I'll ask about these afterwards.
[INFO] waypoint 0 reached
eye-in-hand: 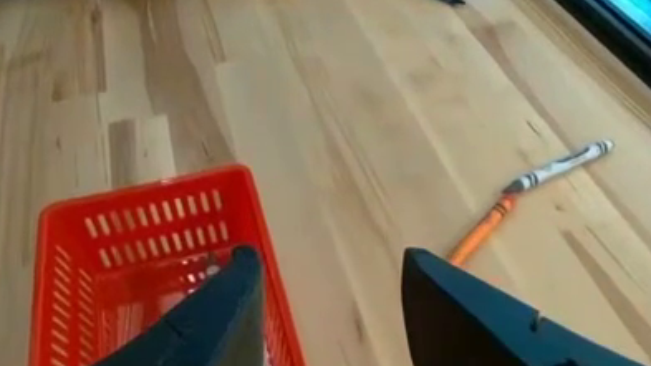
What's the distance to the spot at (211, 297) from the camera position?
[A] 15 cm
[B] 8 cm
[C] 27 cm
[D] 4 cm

B

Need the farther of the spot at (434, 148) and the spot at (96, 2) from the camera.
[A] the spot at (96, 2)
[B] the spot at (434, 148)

A

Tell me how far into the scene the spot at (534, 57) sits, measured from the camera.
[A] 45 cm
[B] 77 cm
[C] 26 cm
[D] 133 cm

A

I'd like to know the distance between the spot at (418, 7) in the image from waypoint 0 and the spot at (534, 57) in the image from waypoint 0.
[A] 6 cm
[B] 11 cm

B

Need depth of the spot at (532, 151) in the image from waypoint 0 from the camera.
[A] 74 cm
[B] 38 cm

B

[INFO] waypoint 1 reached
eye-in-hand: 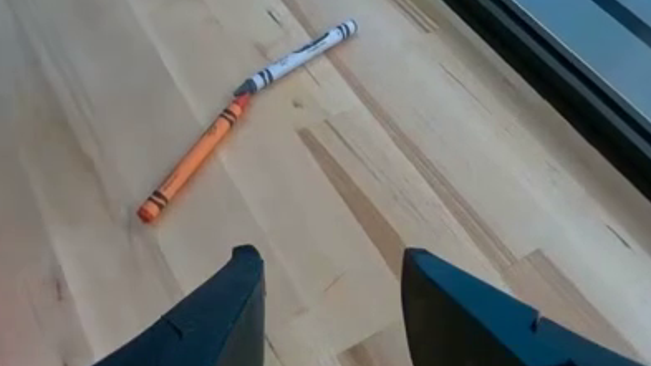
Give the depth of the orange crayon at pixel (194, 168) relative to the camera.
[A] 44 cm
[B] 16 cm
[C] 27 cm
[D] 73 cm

C

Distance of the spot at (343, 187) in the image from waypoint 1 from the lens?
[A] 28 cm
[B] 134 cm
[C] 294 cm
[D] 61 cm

A

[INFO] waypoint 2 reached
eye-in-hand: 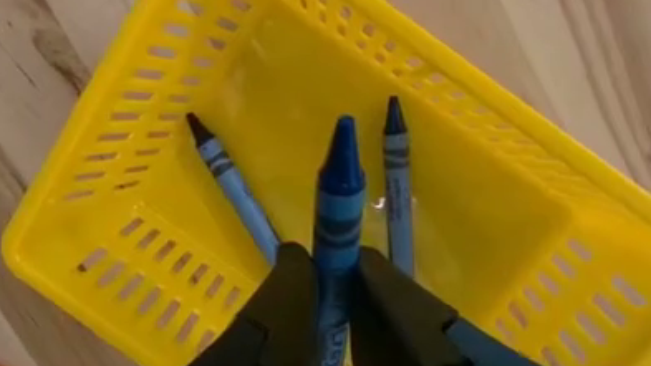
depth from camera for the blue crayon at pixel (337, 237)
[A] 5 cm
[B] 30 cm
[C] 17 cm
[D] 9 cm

D

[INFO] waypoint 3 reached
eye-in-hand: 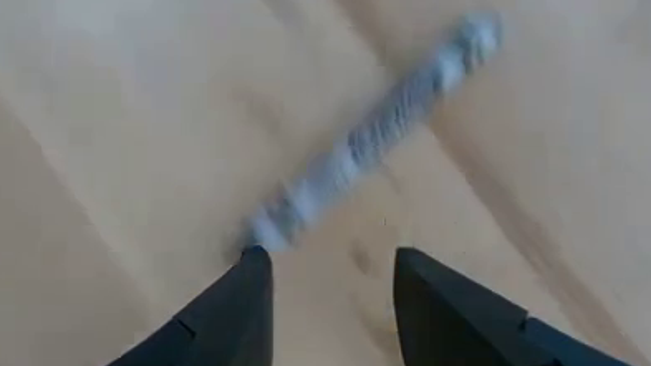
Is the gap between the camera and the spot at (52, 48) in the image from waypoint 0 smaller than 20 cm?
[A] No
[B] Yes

A

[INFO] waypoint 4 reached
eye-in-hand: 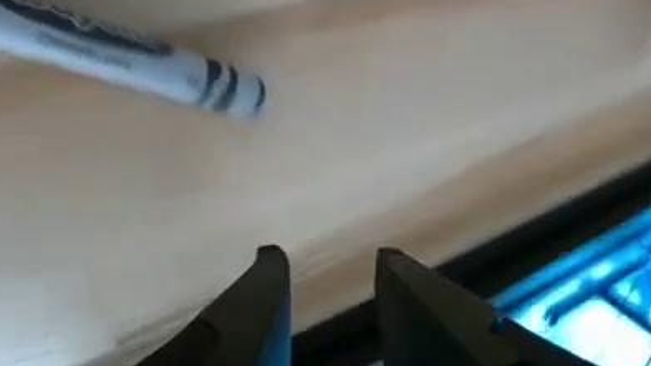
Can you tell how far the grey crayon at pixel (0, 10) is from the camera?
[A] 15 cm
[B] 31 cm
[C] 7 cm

C

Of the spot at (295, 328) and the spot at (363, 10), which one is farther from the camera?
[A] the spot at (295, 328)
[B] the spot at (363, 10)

A

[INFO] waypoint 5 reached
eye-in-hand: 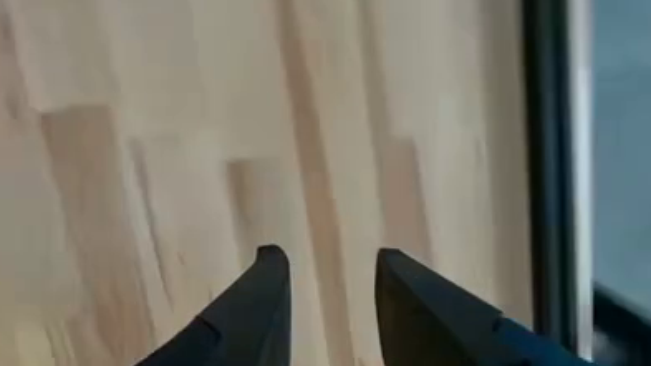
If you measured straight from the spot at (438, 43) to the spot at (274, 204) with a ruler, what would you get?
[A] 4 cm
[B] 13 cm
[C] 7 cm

B

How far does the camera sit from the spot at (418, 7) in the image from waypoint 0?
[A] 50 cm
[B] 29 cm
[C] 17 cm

A

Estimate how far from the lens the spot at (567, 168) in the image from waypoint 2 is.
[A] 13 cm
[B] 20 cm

A

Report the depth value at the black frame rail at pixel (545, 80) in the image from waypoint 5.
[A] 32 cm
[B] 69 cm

A

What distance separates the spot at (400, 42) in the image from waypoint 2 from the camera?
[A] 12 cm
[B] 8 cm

A

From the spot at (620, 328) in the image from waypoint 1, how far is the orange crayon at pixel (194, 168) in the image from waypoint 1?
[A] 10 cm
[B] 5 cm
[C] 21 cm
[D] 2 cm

C

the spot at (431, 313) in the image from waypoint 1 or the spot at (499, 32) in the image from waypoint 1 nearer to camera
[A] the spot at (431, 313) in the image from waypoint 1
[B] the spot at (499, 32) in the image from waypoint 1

A

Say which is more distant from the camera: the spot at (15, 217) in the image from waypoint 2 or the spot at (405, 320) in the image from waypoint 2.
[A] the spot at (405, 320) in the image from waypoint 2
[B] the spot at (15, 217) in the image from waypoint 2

B

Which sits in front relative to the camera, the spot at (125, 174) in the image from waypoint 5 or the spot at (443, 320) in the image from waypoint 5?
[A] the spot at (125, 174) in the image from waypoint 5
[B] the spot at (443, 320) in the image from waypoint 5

B

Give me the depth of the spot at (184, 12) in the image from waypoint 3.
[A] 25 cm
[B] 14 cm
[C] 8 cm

B

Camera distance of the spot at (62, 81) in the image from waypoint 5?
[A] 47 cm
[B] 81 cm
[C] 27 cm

C

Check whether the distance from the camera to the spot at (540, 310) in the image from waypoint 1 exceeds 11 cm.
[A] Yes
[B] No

A

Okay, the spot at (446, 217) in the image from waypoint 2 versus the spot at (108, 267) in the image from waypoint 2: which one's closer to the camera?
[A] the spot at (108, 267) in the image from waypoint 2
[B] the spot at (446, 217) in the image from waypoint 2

A

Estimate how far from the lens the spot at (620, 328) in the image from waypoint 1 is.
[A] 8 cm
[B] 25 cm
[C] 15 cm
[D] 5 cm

B

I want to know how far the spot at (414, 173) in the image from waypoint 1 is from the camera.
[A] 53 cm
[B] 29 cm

B

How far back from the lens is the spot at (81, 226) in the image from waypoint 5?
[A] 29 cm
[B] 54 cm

A

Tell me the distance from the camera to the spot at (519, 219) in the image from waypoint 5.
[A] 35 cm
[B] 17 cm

A

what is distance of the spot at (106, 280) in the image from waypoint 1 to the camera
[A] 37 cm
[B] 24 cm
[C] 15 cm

B

